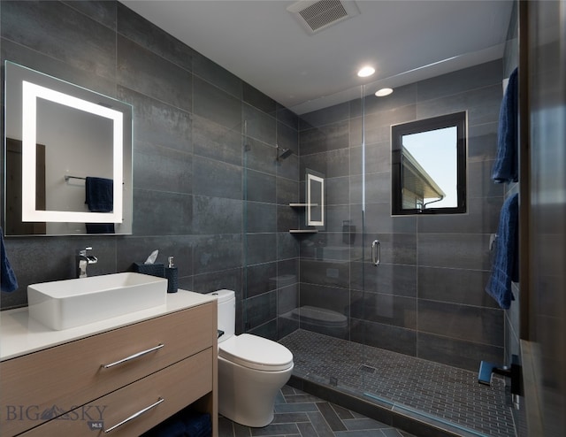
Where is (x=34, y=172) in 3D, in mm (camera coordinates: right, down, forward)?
(-1223, -225, 1354)

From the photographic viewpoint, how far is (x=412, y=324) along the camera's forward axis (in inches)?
101

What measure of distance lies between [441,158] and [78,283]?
2816 mm

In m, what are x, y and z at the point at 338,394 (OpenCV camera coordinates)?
(0.40, 1.27, 2.00)

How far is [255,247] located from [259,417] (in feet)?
4.47

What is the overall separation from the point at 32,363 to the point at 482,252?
9.25ft

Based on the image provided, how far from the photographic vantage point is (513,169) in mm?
1300

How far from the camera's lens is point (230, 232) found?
2445 mm

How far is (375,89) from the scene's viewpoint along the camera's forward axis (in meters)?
2.66

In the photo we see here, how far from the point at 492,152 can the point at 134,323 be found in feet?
8.84

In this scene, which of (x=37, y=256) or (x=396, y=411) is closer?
(x=37, y=256)

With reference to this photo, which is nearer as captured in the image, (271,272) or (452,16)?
(452,16)

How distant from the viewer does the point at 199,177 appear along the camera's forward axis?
2160mm

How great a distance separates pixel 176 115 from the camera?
6.56 ft

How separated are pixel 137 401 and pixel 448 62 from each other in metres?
3.11

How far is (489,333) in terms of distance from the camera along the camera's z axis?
223 cm

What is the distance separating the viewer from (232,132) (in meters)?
2.47

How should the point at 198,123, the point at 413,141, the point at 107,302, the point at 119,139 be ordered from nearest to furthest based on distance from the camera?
the point at 107,302, the point at 119,139, the point at 198,123, the point at 413,141

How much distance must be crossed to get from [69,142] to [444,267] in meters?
2.87

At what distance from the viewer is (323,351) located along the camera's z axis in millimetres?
2564

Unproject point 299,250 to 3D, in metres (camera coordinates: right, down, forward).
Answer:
(0.17, 0.34, 2.92)

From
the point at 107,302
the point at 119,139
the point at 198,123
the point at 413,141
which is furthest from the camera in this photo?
the point at 413,141
